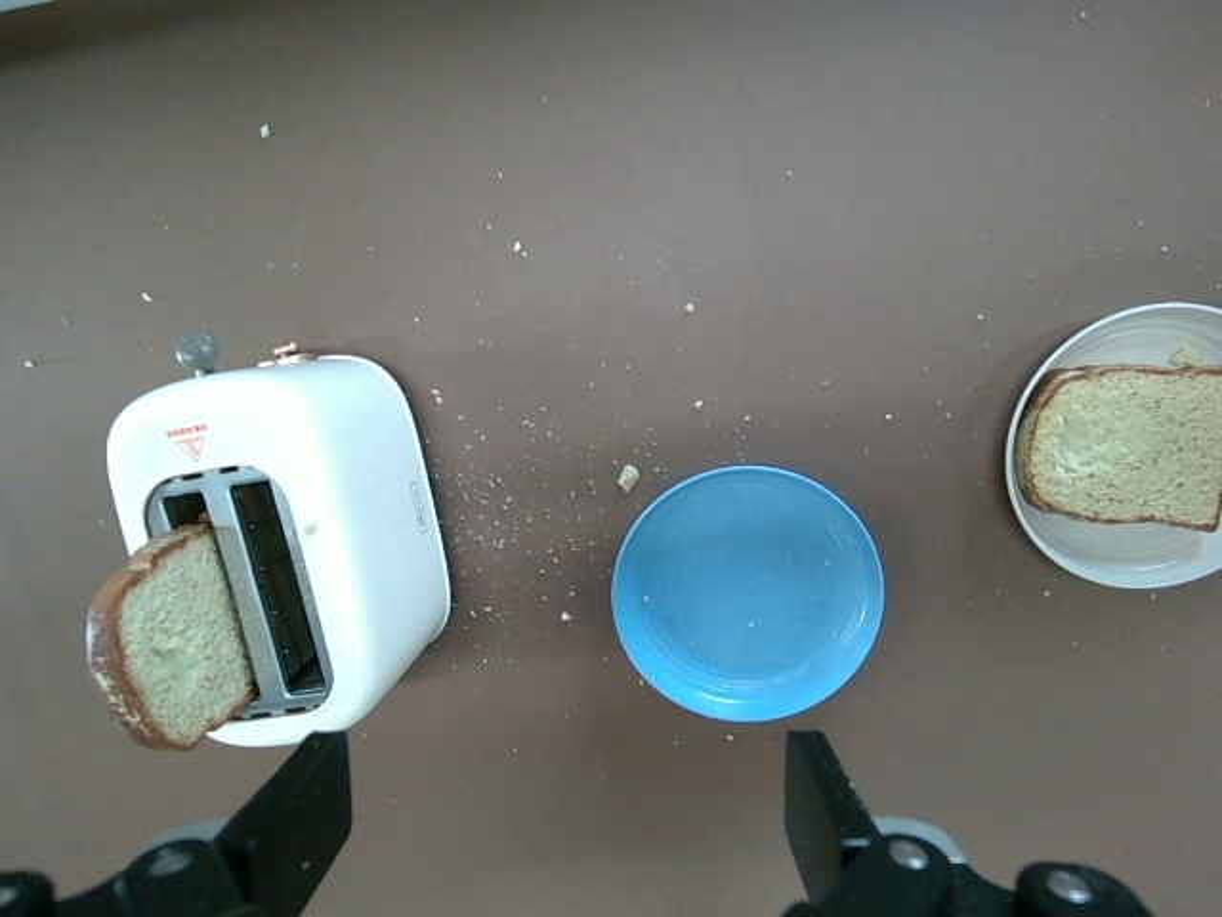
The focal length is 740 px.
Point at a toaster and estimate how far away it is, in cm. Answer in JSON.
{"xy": [298, 457], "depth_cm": 40.4}
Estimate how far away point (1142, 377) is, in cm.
49.9
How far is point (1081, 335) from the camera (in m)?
0.49
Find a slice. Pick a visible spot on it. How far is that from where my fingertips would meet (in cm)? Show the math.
Where the fingertips would meet: at (571, 746), depth ≈ 16.4 cm
Slice: at (163, 635), depth ≈ 38.1 cm
Ahead = object depth − fingertip depth = 38.1 − 16.4 = 21.7 cm
Right of the fingertips ≈ -22.6 cm
Down from the fingertips ≈ 2.5 cm
Total distance = √(ahead² + right² + down²) = √(21.7² + (-22.6)² + 2.5²) = 31.4 cm
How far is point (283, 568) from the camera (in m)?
0.45
